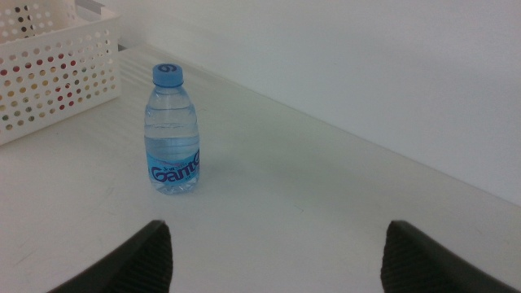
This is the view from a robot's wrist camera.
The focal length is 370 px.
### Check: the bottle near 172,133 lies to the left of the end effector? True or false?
true

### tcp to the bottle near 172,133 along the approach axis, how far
11.5in

